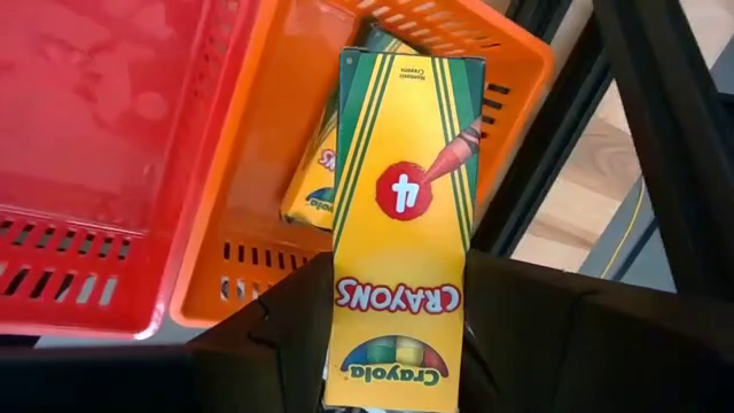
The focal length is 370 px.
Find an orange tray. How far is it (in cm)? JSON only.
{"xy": [248, 248], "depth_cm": 19.5}
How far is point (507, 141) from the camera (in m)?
0.162
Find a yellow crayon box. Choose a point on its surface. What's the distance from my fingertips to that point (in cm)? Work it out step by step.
Where the fingertips would meet: pixel (401, 269), depth: about 10.9 cm
Yellow crayon box: pixel (408, 137), depth: about 9.1 cm
Ahead = object depth - fingertip depth = 9.1 - 10.9 = -1.8 cm
Right of the fingertips: about 0.0 cm
Down from the fingertips: about -3.5 cm
Total distance = sqrt(ahead^2 + right^2 + down^2) = sqrt((-1.8)^2 + 0.0^2 + (-3.5)^2) = 3.9 cm
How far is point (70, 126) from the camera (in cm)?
15.3
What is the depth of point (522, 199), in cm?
22.8
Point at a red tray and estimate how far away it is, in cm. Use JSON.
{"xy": [120, 67], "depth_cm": 15.1}
